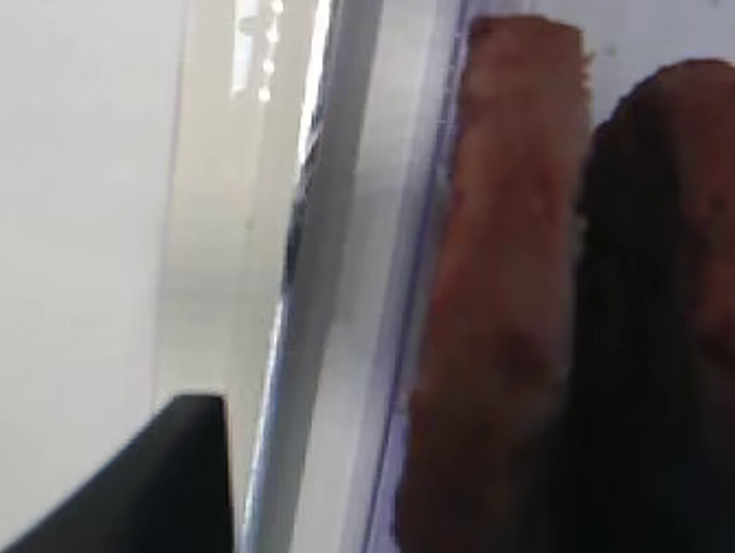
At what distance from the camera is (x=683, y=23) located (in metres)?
0.191

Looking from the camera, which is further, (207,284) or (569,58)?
(207,284)

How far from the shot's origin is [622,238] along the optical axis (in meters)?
0.142

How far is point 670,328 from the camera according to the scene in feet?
0.392

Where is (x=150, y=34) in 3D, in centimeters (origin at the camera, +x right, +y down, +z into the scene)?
(-3.8, -4.3, 19.0)

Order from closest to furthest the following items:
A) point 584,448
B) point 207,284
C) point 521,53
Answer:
point 584,448 → point 521,53 → point 207,284

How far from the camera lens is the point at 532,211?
0.371ft

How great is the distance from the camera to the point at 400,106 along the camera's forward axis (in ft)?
0.642

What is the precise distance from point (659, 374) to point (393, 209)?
3.45 inches

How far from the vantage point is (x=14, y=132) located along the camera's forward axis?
195 mm

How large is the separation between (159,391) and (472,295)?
4.45 inches

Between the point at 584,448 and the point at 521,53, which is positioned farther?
the point at 521,53

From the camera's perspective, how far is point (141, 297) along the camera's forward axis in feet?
0.668

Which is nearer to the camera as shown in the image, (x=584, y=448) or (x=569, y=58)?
(x=584, y=448)

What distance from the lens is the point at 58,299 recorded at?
204 mm

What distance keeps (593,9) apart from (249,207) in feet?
0.237

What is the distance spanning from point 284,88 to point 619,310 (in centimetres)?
8.2

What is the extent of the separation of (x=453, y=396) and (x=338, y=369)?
0.333ft

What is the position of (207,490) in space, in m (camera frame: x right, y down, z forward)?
(-0.014, 0.019, 0.095)

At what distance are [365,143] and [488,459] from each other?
9.8 cm

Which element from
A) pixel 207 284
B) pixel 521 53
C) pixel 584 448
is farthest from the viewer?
pixel 207 284

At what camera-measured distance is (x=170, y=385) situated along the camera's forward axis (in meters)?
0.208

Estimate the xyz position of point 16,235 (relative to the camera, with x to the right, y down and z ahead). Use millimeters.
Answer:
(-65, -8, 201)
